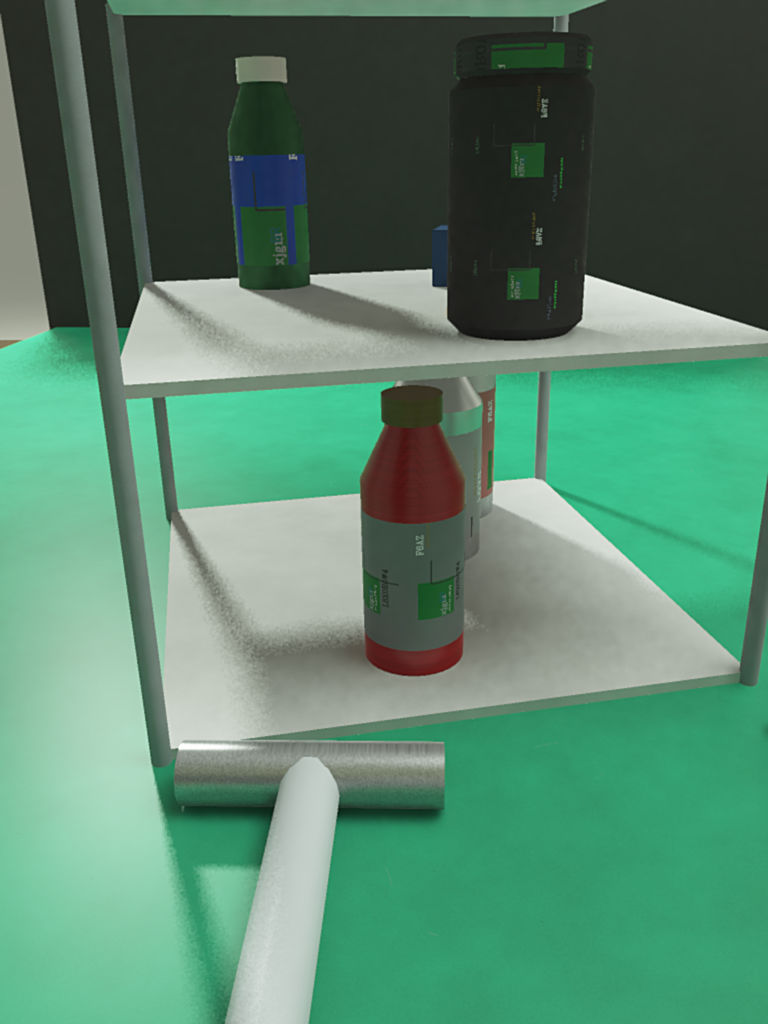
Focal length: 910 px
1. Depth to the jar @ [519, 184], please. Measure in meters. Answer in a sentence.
From the lens, the jar @ [519, 184] is about 0.380 metres away.
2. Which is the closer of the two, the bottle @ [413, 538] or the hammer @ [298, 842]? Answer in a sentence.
Looking at the bottle @ [413, 538] and the hammer @ [298, 842], what sits nearer the lens is the hammer.
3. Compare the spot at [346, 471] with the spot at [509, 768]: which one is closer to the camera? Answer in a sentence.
Of the spot at [346, 471] and the spot at [509, 768], nearest the camera position is the spot at [509, 768].
